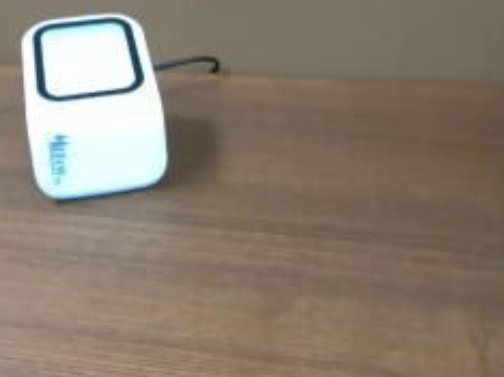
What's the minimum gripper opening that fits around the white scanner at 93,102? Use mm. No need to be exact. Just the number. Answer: 87
